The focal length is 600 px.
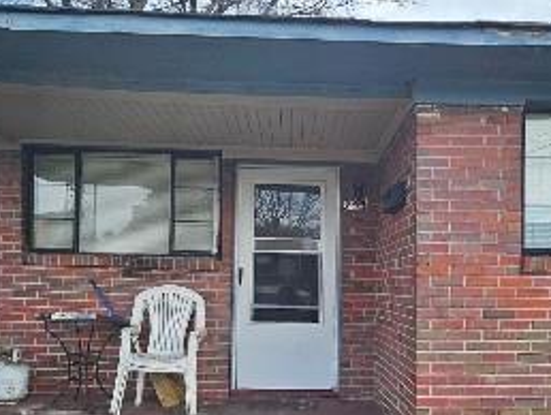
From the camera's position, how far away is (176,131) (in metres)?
4.91

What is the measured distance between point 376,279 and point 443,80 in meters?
2.10

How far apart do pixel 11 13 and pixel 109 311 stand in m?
2.43

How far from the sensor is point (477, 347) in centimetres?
331

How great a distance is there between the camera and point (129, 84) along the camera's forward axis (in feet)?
12.3

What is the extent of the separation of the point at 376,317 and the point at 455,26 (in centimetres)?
264

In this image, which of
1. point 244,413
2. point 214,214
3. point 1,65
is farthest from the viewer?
point 214,214

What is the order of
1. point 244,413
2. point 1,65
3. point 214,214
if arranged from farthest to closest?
1. point 214,214
2. point 244,413
3. point 1,65

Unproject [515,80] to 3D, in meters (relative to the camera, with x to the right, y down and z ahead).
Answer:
(1.38, -0.70, 3.44)

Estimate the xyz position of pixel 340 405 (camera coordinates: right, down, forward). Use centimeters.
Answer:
(54, 162, 468)

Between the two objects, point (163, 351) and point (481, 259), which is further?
point (163, 351)

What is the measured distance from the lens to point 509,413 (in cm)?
325

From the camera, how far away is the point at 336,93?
146 inches

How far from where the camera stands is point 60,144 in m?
5.28

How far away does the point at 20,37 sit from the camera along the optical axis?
10.8ft

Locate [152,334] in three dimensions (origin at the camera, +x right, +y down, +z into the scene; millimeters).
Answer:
(-976, 1041, 4799)

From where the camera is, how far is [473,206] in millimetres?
3411

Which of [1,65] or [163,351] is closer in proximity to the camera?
[1,65]

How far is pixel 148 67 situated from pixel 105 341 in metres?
2.54

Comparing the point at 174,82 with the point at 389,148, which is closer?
the point at 174,82

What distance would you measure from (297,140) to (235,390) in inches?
86.4

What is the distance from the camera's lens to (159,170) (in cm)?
531

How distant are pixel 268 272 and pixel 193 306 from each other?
76cm
